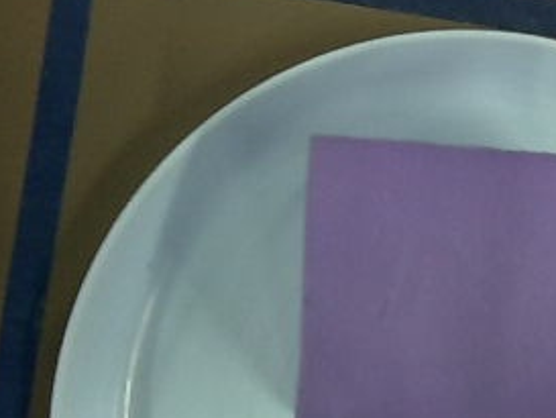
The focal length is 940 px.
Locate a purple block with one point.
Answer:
(467, 308)

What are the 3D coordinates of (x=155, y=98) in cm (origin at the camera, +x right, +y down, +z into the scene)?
(-3.0, -2.7, 23.4)

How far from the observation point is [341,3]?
0.23 metres

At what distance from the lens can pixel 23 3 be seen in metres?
0.24

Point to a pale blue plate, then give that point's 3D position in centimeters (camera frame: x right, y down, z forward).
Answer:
[190, 388], at (-2.1, 4.3, 22.8)

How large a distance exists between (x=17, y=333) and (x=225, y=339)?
50 mm

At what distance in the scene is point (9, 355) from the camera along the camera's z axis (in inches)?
9.27

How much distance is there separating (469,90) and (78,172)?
9.7 cm

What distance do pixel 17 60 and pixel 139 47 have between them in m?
0.03

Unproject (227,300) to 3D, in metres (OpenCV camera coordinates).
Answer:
(-0.012, 0.022, 0.231)

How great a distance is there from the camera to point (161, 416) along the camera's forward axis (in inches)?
9.03

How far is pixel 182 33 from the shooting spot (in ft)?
0.77

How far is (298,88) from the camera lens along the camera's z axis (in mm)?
226

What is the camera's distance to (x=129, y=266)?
228 millimetres

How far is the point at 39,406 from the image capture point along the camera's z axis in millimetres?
235
